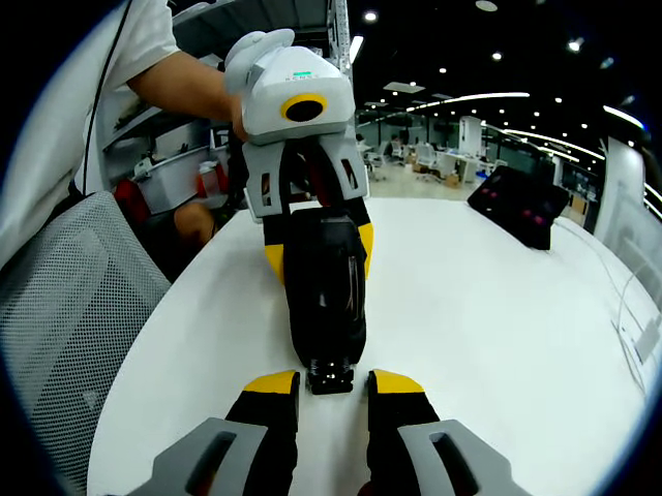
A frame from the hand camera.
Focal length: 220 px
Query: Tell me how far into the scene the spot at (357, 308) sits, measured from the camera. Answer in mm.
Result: around 118 mm
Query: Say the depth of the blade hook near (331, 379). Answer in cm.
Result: around 11.5 cm
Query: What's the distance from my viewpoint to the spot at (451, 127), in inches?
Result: around 168.1 in
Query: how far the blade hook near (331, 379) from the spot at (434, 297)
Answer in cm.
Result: around 12.6 cm
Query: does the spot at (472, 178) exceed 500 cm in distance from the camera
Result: no
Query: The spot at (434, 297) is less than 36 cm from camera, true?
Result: yes
